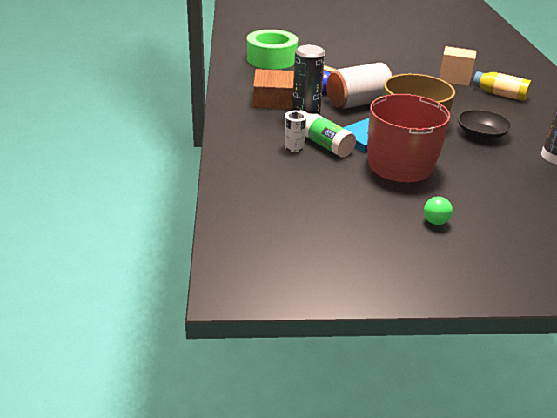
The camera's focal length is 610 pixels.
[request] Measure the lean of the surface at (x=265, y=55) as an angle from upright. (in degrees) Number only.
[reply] 0
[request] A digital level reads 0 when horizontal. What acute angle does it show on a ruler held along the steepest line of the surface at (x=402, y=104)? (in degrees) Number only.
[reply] 89
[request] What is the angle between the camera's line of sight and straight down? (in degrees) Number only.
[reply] 55
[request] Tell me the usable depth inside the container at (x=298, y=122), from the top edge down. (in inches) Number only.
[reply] 2.1
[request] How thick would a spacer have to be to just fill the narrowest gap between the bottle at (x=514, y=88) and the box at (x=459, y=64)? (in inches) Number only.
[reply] 0.4
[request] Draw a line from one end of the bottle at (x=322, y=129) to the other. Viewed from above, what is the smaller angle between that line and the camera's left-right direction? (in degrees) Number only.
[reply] 50
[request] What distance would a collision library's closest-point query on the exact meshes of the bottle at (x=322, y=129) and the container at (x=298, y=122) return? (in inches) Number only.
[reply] 0.4
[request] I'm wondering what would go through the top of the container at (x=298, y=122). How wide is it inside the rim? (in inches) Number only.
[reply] 1.1
